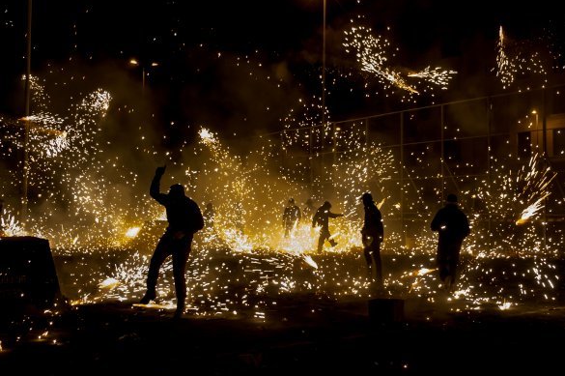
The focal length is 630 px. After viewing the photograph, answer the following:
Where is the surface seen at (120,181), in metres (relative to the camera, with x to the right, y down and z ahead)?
(-8.84, -0.37, 33.80)

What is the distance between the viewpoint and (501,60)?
25.3m

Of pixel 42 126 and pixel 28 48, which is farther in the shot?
pixel 42 126

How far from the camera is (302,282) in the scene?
41.1 feet

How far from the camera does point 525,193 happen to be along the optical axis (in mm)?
19114

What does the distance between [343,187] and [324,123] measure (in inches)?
101

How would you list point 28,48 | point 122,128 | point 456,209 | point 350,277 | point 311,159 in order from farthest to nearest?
point 122,128 → point 311,159 → point 28,48 → point 350,277 → point 456,209

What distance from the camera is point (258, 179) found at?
2962cm

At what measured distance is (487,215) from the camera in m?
19.2

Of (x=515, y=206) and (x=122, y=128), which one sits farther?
(x=122, y=128)

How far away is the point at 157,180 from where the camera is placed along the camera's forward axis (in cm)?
819

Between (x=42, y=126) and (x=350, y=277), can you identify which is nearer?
(x=350, y=277)

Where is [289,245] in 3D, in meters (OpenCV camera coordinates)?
(0.23, 2.03, 22.09)

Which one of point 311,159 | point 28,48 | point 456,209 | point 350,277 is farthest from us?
point 311,159

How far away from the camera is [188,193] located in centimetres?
3403

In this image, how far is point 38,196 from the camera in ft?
102

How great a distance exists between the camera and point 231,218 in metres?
30.0

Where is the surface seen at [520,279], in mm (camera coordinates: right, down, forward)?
(4873, 1883, 13235)

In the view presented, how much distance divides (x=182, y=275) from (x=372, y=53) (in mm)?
17550

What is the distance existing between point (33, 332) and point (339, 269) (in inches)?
381

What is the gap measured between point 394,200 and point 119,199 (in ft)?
51.2

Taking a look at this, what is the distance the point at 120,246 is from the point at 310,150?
8.81 metres

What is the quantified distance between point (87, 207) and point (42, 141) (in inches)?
156
